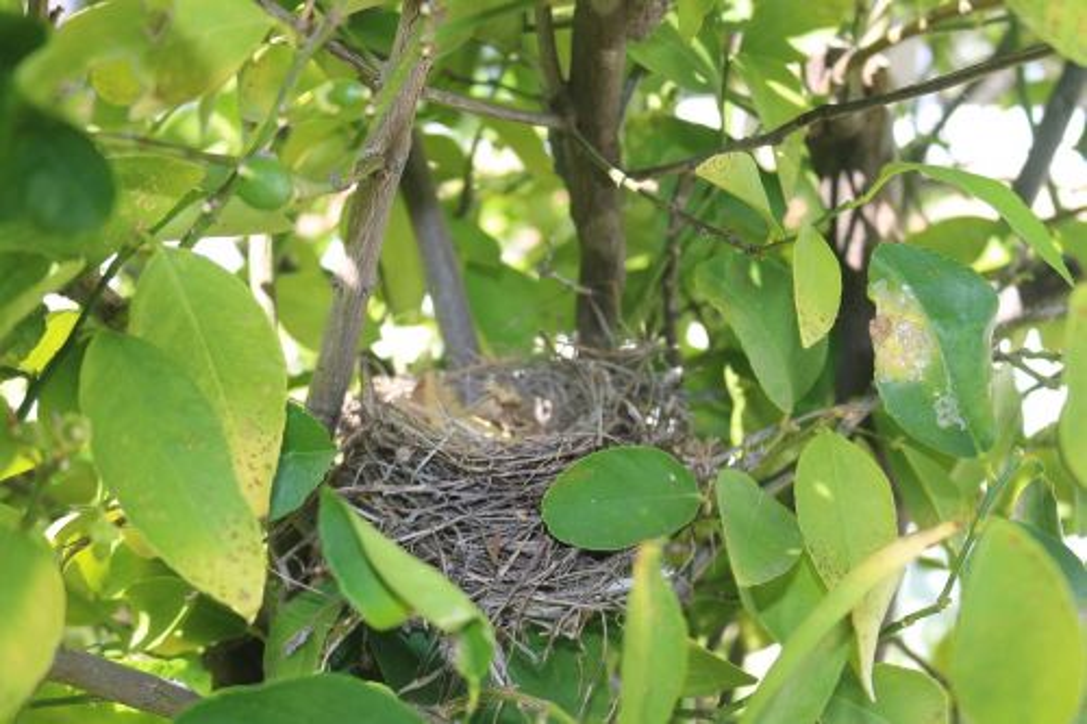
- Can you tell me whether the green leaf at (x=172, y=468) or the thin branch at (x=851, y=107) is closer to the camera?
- the green leaf
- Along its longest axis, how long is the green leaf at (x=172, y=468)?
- 97 mm
